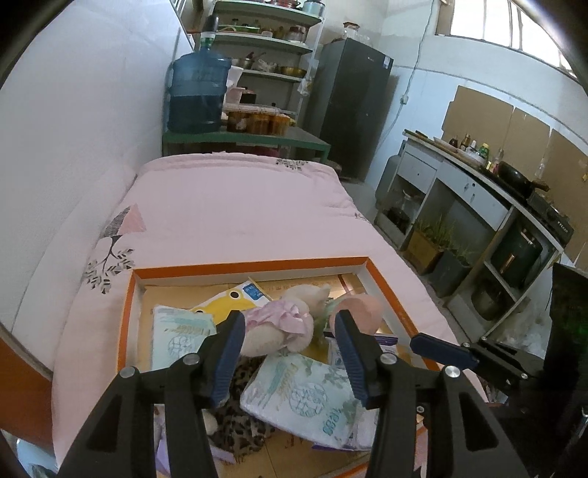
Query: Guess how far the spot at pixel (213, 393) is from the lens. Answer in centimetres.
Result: In camera coordinates, the spot at pixel (213, 393) has a depth of 6.4cm.
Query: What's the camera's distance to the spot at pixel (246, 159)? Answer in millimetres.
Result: Seen from the camera, the spot at pixel (246, 159) lies at a depth of 544mm.
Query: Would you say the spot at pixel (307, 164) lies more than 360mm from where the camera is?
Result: yes
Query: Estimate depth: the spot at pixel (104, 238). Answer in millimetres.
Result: The camera sees the spot at pixel (104, 238) at a depth of 265mm.
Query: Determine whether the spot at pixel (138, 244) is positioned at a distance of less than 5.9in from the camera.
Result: no
